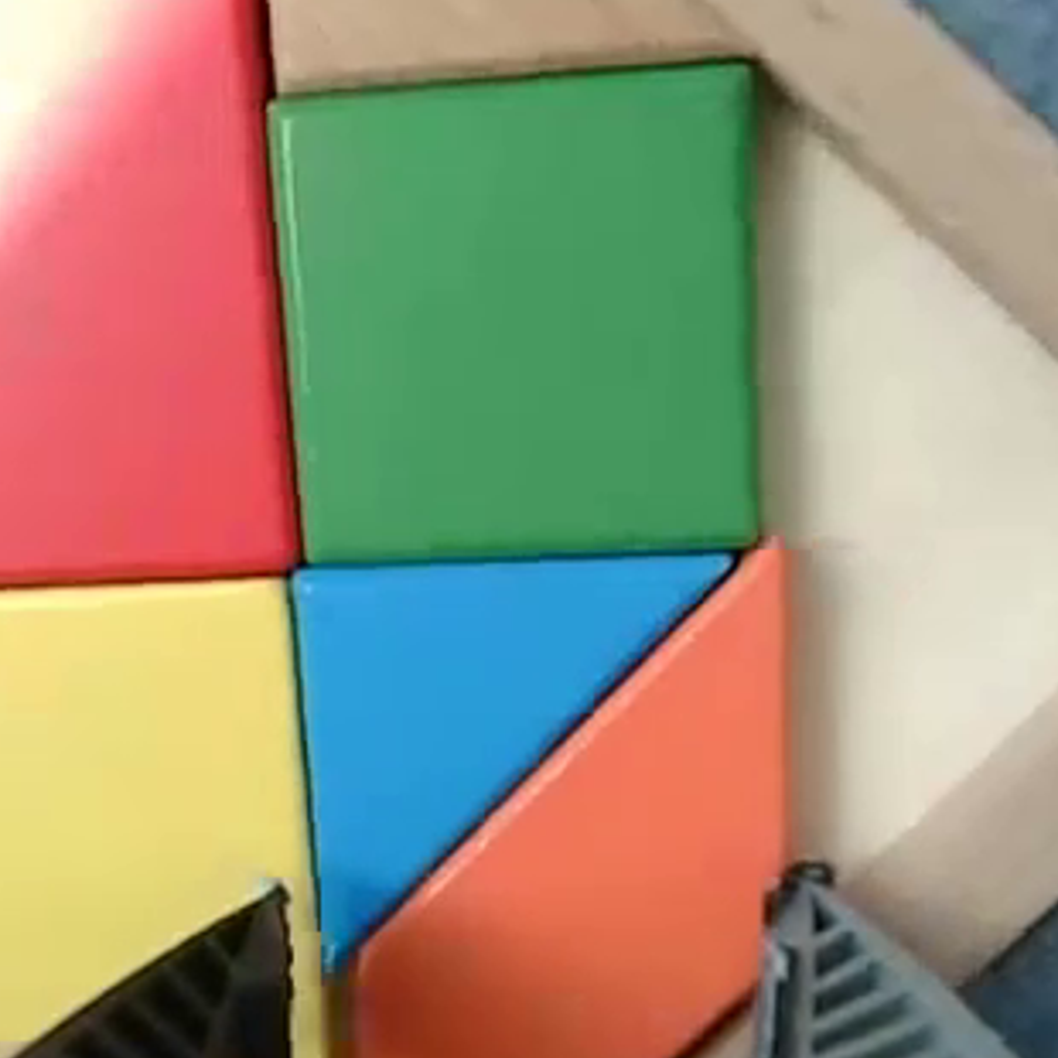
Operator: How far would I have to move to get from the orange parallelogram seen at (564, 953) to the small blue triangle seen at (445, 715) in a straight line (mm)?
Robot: ~22 mm
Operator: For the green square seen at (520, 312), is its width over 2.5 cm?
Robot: Yes
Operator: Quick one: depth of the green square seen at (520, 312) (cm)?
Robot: About 12 cm.
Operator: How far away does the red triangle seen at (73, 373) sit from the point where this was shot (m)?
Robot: Looks like 0.12 m.
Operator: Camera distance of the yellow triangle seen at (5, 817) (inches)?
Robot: That's 5 in.
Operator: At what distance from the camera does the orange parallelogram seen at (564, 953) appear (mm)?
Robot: Somewhere near 127 mm.
